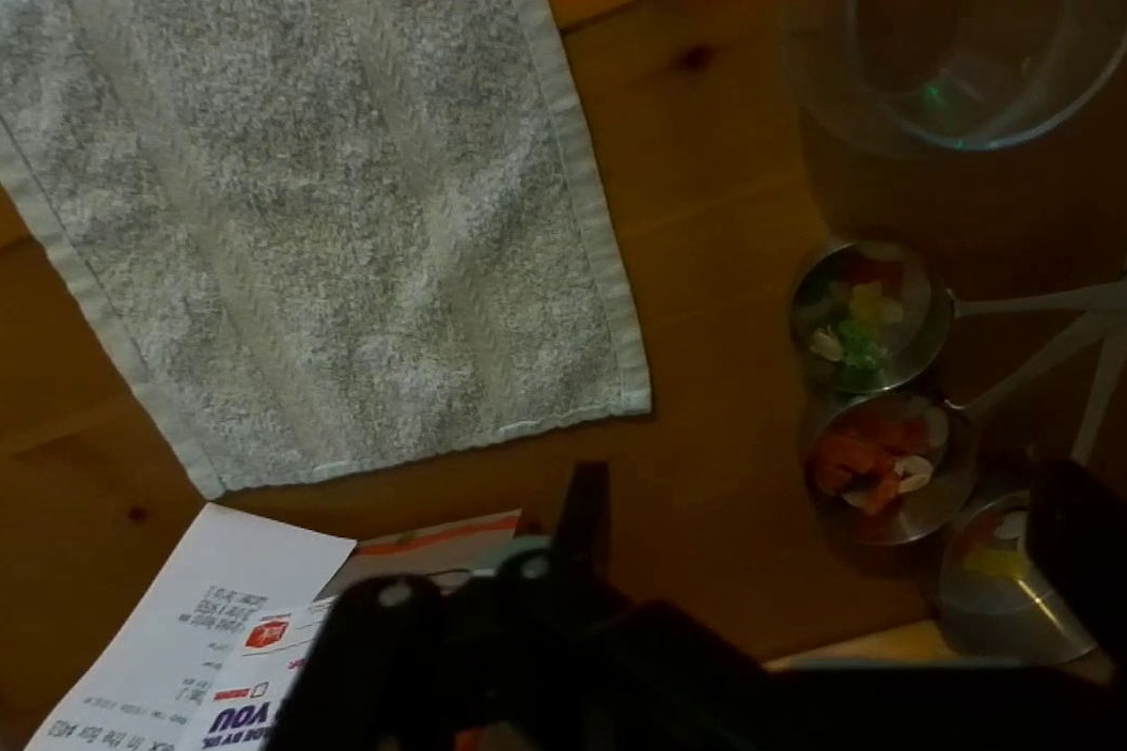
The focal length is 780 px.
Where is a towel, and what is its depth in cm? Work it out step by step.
Pixel: (340, 246)
Edges: (52, 263), (592, 148)
Size in pixels = sqrt((592 - 52)**2 + (263 - 148)**2) = 552 px
Actual size ~ 23.3 cm
Distance from the camera = focal length * actual size / size in pixels = 780 * 23.3 / 552 = 32.9 cm
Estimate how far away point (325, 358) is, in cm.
34.0
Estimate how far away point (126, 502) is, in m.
0.377
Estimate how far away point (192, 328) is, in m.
0.337
